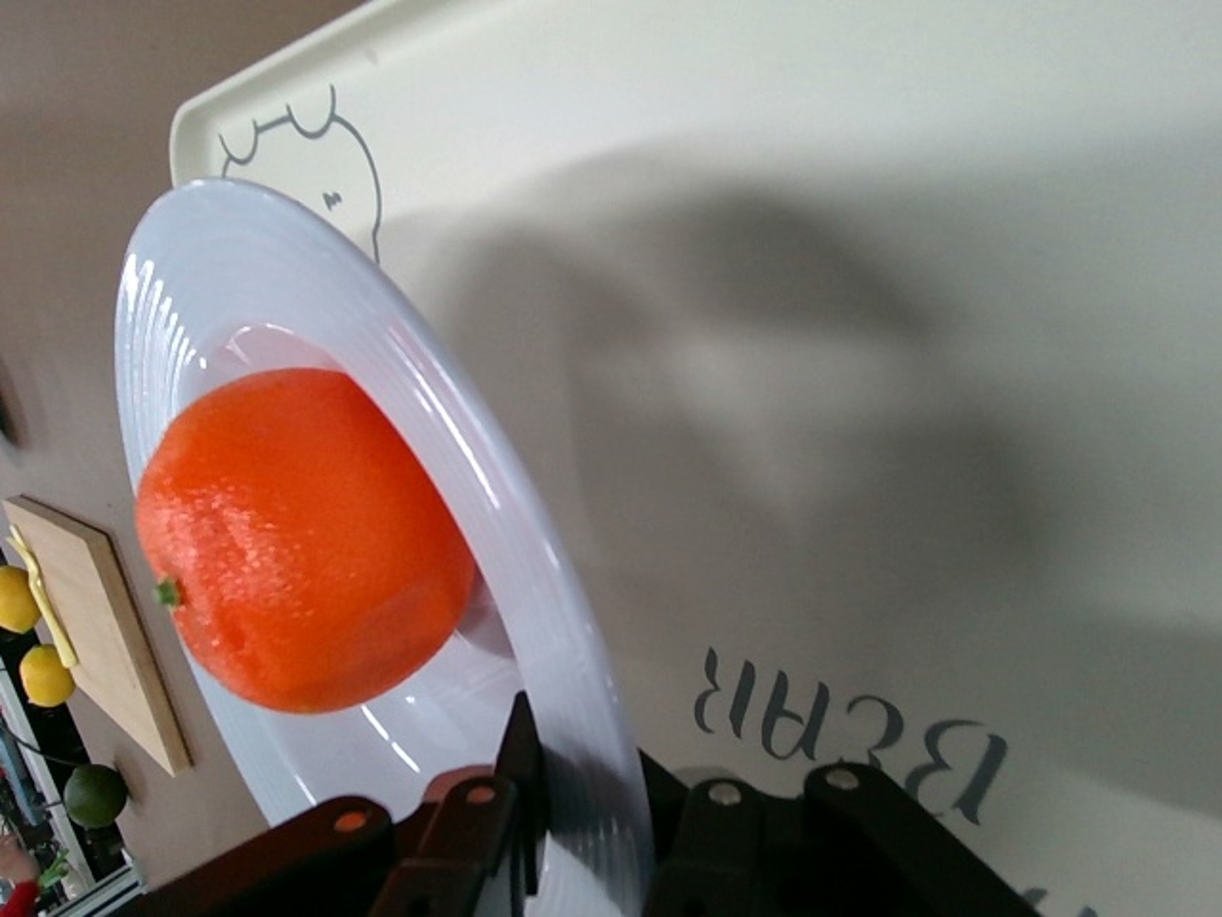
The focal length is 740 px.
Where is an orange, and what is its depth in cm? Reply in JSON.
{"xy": [306, 547], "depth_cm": 14.1}
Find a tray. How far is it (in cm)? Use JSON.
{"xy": [860, 285], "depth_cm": 15.0}
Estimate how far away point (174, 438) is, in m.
0.151
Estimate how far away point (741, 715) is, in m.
0.206
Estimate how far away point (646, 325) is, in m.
0.188
